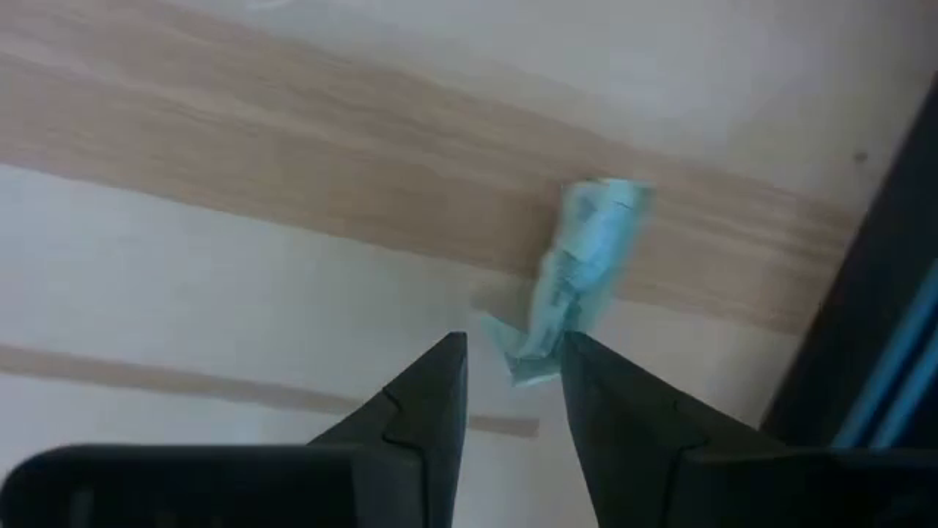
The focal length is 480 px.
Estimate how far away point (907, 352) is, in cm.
12.7
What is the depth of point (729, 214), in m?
0.12
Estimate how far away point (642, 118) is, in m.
0.11
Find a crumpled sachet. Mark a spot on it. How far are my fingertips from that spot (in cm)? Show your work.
Where the fingertips would meet: at (517, 348), depth ≈ 10.9 cm
Crumpled sachet: at (516, 352), depth ≈ 11.7 cm
Forward = object depth − fingertip depth = 11.7 − 10.9 = 0.8 cm
Right of the fingertips ≈ 0.1 cm
Down from the fingertips ≈ 0.3 cm
Distance = √(forward² + right² + down²) = √(0.8² + 0.1² + 0.3²) = 0.9 cm
